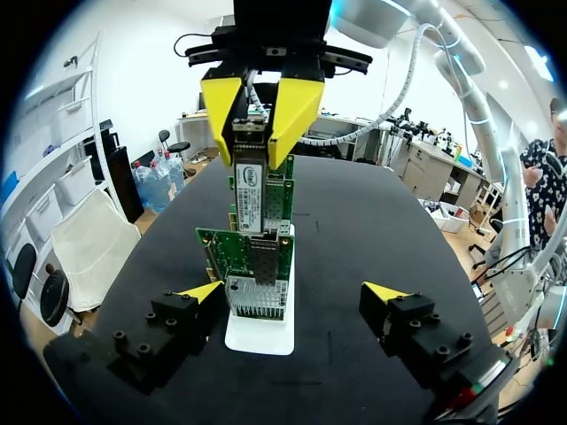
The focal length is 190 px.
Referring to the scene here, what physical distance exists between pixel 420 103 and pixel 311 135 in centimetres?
199.0

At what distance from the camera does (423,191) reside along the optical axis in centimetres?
164.8

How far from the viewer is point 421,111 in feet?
7.072

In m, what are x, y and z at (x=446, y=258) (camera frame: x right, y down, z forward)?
(0.345, 0.093, 0.301)

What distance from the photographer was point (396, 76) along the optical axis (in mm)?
1971

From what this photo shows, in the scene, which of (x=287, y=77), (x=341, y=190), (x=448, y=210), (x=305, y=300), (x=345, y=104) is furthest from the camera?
(x=345, y=104)

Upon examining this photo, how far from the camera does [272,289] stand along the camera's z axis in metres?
0.147

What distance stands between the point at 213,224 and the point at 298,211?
17.7cm

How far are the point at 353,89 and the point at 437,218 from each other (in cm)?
217.6

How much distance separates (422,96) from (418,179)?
1.801m

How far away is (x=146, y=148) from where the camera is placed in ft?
5.431

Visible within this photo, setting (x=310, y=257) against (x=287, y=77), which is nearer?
(x=287, y=77)

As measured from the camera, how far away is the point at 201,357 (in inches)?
5.91

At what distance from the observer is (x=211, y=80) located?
0.089 metres

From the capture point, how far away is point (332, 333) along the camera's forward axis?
19.6 centimetres

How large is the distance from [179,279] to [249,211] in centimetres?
22.3

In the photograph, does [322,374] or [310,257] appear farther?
[310,257]

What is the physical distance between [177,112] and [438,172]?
11.281 feet

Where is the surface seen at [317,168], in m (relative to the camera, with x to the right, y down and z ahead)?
(0.083, -0.157, 0.592)

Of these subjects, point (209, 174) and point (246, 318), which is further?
point (209, 174)

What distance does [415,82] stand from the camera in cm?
191.5

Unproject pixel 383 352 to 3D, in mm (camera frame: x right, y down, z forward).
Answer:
(116, 173, 168)

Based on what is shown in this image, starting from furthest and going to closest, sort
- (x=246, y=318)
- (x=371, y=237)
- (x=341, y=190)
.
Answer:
(x=341, y=190)
(x=371, y=237)
(x=246, y=318)
